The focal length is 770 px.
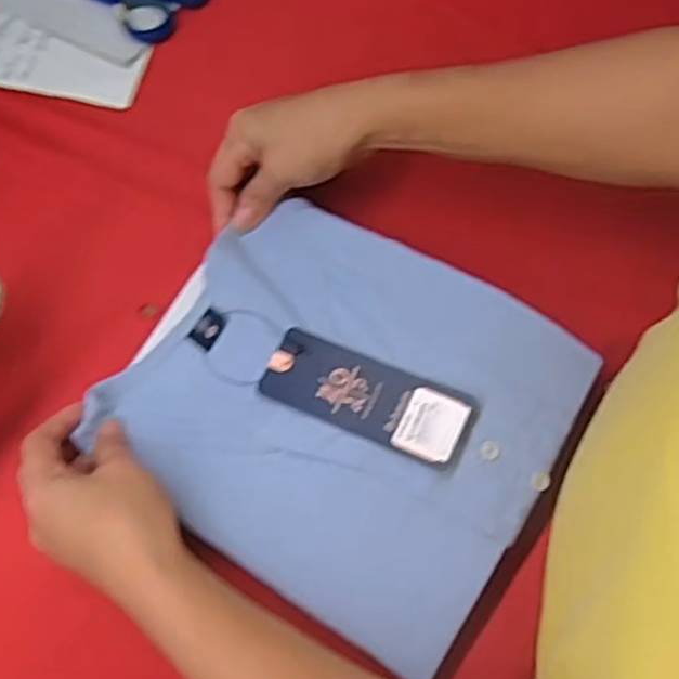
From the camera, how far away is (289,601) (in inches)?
16.37

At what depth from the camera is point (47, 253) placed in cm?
54.6

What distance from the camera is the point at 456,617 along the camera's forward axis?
0.400 m

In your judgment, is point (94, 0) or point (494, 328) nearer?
point (494, 328)

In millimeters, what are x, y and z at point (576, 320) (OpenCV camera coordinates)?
(152, -12, 492)

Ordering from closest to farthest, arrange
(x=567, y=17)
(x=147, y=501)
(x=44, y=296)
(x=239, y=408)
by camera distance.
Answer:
(x=147, y=501)
(x=239, y=408)
(x=44, y=296)
(x=567, y=17)

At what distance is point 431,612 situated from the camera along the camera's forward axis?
402 mm

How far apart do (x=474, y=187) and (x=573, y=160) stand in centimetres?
7.2

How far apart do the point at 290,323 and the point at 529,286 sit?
6.20 inches

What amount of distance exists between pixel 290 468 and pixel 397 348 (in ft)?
0.298

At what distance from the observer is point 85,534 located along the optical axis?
39.2 cm

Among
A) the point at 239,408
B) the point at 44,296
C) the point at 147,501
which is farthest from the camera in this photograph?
the point at 44,296

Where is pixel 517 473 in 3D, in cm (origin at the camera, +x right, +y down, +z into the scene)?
(9.6, 7.3, 41.5)

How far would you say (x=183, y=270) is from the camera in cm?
55.4

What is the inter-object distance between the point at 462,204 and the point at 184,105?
23.2cm

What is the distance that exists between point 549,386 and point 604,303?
87 mm

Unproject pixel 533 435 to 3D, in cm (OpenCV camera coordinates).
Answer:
(10.7, 5.3, 42.2)

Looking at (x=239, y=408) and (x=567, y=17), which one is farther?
(x=567, y=17)

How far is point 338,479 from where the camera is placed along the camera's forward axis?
0.424 m

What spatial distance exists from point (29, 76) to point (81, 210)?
0.127m

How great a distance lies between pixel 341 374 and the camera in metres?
0.440

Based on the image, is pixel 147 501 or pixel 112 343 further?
pixel 112 343

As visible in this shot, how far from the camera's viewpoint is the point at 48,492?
0.413 meters
